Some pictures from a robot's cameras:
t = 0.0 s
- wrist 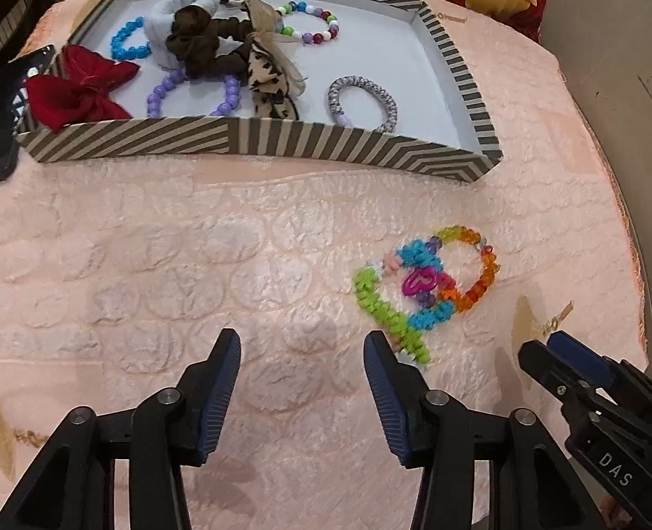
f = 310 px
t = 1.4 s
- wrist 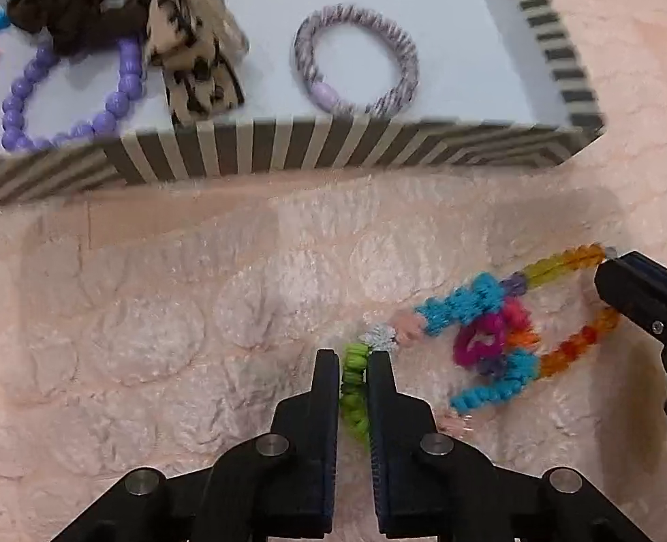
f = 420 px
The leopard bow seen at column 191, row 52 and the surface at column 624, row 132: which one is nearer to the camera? leopard bow seen at column 191, row 52
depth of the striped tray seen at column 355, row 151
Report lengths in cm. 13.4
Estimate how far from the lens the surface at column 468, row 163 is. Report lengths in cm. 15.7
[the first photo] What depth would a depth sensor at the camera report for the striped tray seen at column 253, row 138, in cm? 15.9
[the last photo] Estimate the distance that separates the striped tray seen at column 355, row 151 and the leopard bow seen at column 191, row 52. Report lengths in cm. 6.5
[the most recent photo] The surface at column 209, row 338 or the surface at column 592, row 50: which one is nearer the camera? surface at column 209, row 338
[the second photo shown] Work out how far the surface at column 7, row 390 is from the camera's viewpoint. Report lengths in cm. 11.1
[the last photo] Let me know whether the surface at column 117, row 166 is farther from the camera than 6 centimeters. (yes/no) yes
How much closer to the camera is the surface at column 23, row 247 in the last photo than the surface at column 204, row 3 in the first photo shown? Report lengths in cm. 3.0
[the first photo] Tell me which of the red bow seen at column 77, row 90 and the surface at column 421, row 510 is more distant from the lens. red bow seen at column 77, row 90
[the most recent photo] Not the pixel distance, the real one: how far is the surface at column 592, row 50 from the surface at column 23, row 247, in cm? 32.3
